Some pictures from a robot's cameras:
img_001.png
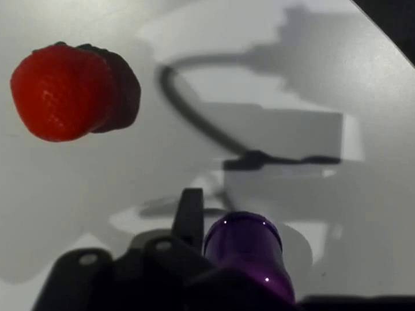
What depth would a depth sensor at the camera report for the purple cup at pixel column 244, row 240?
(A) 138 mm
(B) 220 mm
(B)
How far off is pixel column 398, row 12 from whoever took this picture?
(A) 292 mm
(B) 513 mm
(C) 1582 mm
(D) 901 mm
(D)
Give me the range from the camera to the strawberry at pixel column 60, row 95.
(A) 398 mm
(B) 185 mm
(B)
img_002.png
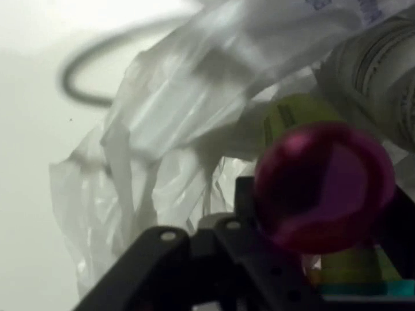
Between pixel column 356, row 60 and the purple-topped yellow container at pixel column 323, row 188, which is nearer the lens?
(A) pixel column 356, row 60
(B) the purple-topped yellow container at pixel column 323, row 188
(B)
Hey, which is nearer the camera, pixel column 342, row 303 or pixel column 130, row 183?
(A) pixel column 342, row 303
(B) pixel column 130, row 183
(A)
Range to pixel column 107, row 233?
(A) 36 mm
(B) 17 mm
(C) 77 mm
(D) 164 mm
(D)
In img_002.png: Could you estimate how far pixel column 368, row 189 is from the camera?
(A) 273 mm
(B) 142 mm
(B)
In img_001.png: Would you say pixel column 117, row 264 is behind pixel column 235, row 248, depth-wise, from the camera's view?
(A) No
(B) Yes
(A)
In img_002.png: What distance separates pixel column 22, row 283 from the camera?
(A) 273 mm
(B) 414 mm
(A)
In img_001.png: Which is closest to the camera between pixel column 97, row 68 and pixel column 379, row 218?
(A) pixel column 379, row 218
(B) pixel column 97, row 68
(B)
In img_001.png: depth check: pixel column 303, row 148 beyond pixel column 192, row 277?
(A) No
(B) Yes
(B)
